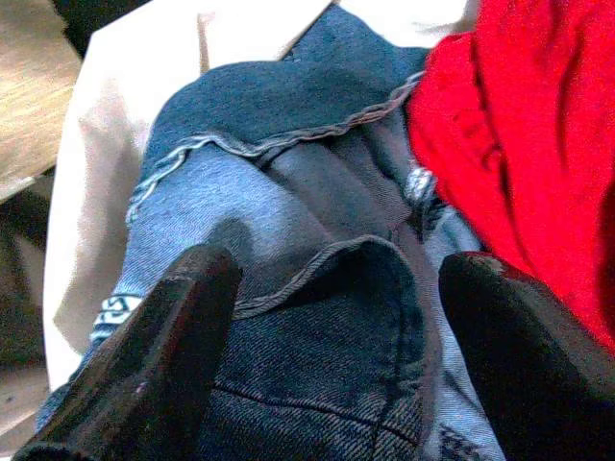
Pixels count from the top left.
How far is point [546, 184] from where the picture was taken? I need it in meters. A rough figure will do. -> Approximately 0.17 m.
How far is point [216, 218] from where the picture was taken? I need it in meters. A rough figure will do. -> Approximately 0.12 m.
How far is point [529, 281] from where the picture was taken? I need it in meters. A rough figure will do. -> Approximately 0.08 m.
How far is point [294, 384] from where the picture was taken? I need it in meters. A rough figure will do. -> Approximately 0.10 m.
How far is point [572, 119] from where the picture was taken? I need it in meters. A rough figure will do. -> Approximately 0.17 m.
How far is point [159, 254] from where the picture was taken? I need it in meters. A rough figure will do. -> Approximately 0.12 m.
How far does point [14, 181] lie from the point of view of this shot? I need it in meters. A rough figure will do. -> Approximately 0.41 m.
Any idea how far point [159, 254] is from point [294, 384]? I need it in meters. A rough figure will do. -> Approximately 0.05 m.
